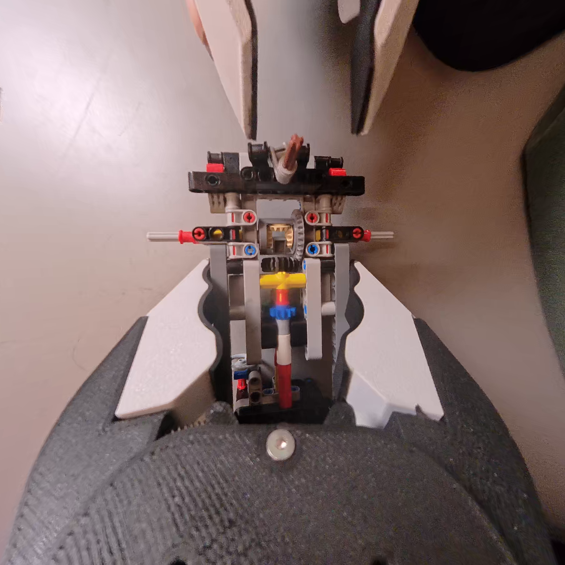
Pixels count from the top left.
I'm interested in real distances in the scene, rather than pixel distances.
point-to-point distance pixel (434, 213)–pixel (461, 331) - 9 cm
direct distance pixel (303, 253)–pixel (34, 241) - 19 cm
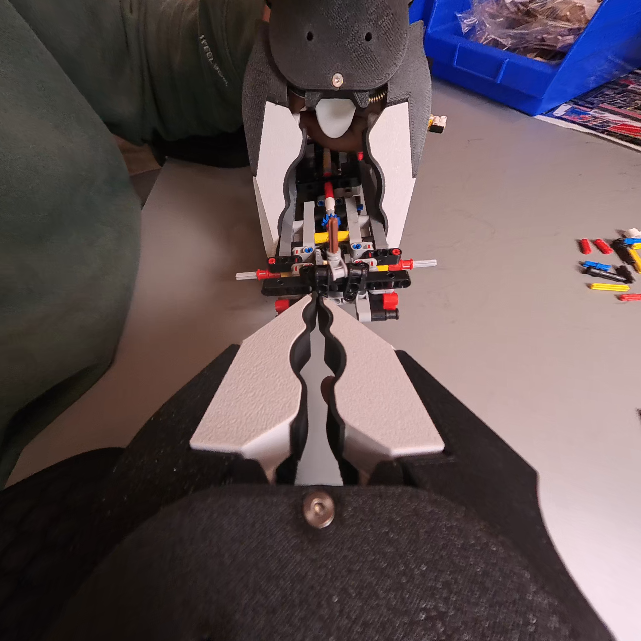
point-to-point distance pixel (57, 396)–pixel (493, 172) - 45 cm
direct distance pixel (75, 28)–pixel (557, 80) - 48 cm
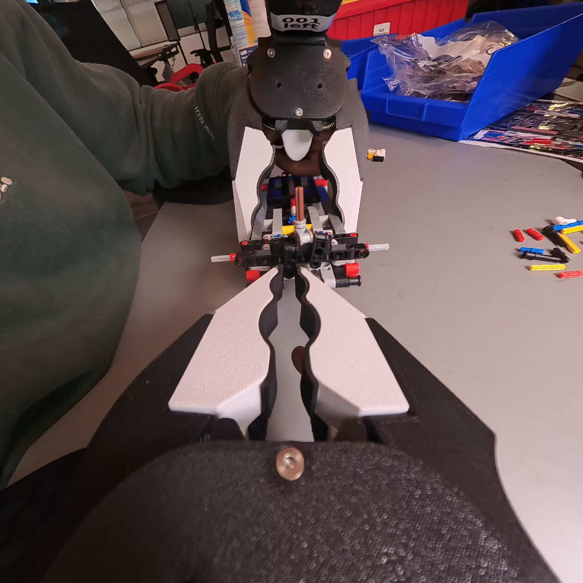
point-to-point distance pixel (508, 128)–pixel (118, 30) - 699 cm
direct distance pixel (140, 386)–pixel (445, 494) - 8 cm
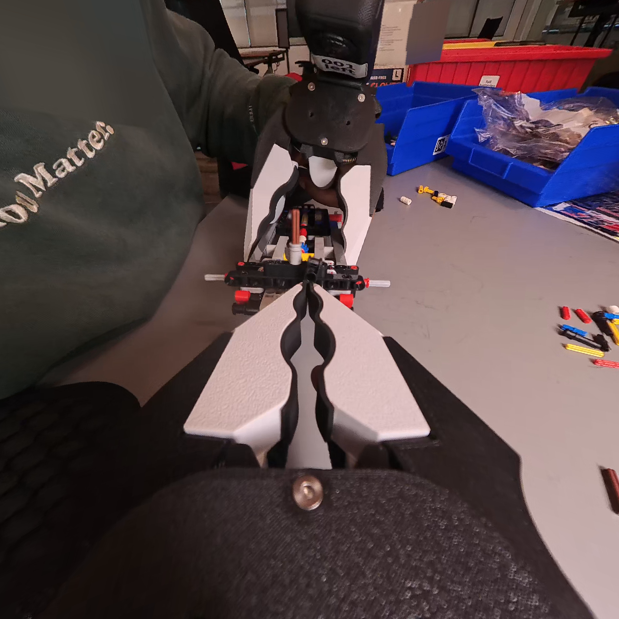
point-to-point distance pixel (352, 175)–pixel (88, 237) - 22 cm
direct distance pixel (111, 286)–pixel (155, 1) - 30 cm
